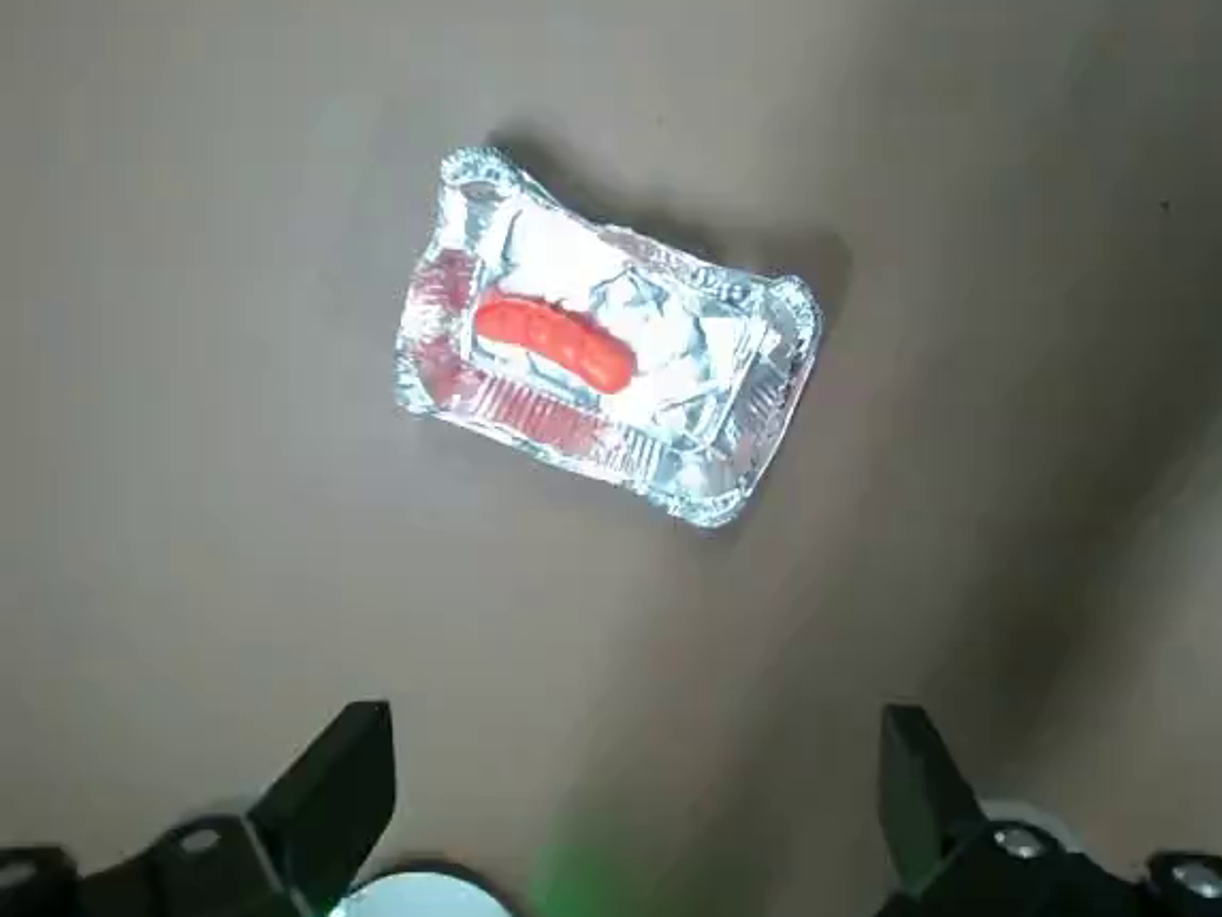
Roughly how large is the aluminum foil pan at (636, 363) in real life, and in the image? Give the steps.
Physical span ≈ 22.7 cm
Edge pixels: (416, 266), (790, 415)
Span in pixels = √((790 − 416)² + (415 − 266)²) = 403 px
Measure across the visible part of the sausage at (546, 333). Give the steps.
Physical span ≈ 9.7 cm
Edge pixels: (482, 303), (631, 373)
Span in pixels = √((631 − 482)² + (373 − 303)²) = 165 px
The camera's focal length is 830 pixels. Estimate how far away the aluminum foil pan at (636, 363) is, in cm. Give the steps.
Depth = focal length × physical span / span in pixels = 830 × 22.7 / 403 = 46.8 cm
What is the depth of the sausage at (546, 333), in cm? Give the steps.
Depth = focal length × physical span / span in pixels = 830 × 9.7 / 165 = 48.8 cm
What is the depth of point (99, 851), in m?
0.654
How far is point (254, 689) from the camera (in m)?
0.602
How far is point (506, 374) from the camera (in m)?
0.515
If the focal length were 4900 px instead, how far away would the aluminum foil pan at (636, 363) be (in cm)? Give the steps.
Depth = focal length × physical span / span in pixels = 4900 × 22.7 / 403 = 276.0 cm
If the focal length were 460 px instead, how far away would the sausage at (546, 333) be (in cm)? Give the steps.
Depth = focal length × physical span / span in pixels = 460 × 9.7 / 165 = 27.0 cm
